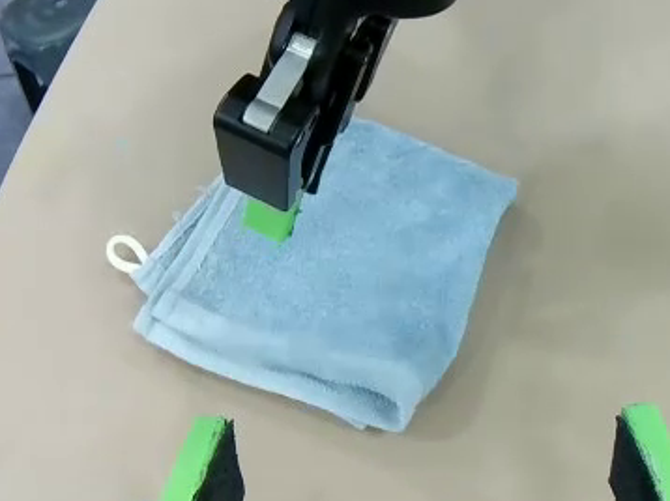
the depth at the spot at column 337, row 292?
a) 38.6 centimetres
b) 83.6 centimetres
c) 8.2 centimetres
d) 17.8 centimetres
a) 38.6 centimetres

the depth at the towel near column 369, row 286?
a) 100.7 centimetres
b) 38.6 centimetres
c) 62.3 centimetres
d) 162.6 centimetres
b) 38.6 centimetres

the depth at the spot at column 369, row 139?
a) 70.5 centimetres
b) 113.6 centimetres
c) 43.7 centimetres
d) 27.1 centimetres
c) 43.7 centimetres

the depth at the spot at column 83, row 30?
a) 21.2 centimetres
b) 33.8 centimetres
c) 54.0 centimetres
c) 54.0 centimetres

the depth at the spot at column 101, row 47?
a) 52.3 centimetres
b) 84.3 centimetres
a) 52.3 centimetres

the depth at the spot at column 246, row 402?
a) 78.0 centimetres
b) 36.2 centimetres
b) 36.2 centimetres

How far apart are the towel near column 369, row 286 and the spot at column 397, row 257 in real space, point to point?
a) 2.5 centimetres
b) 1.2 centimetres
a) 2.5 centimetres

